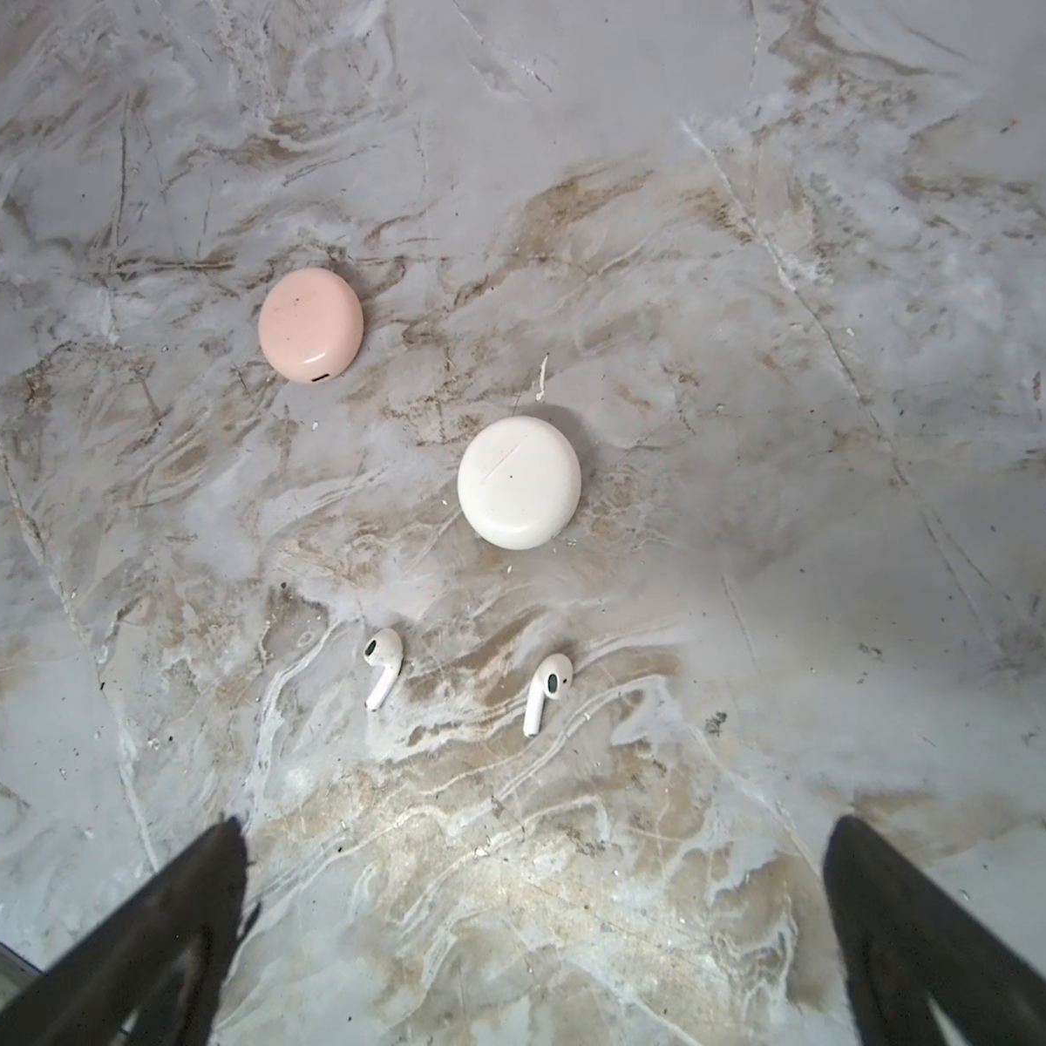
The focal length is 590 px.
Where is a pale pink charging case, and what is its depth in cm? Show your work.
Pixel: (313, 310)
Edges: (259, 325), (363, 325)
Apparent size = 363 - 259 = 104 px
True size ~ 4.8 cm
Distance from the camera = focal length * true size / apparent size = 590 * 4.8 / 104 = 27.2 cm
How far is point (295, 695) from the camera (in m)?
0.260
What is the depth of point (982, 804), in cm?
19.1
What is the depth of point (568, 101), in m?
0.265
